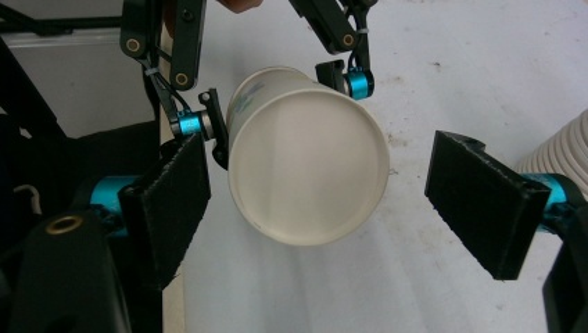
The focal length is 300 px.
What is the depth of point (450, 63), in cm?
30.9
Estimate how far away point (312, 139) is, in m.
0.087
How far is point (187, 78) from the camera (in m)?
0.127
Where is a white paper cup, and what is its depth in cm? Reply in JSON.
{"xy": [309, 163], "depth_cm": 8.8}
